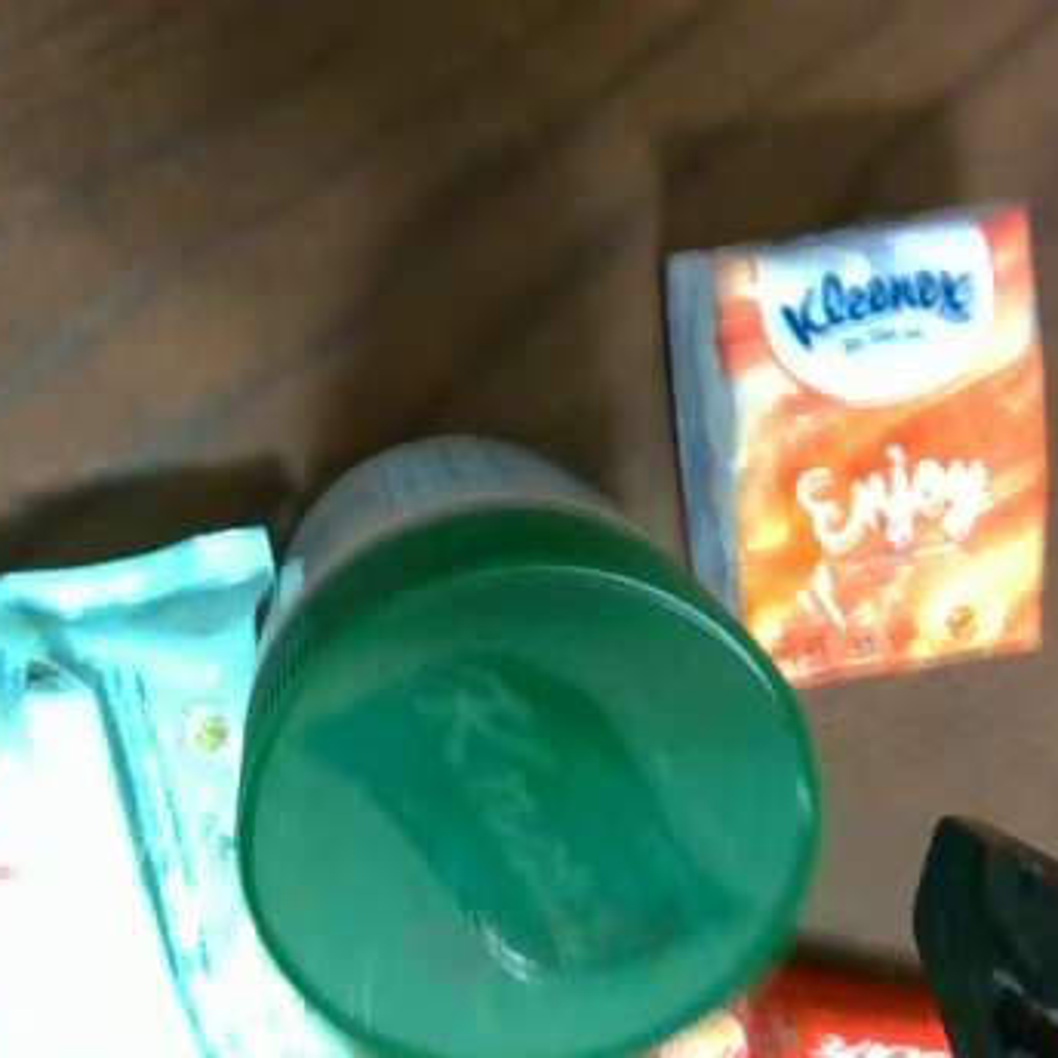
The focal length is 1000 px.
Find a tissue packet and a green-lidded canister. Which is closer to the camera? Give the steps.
Tissue packet: at (856, 364), depth ~ 15.2 cm
Green-lidded canister: at (530, 795), depth ~ 11.0 cm
Comparison: 11.0 < 15.2
Answer: green-lidded canister
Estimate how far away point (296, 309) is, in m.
0.18
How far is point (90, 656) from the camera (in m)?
0.17
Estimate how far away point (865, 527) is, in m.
0.16
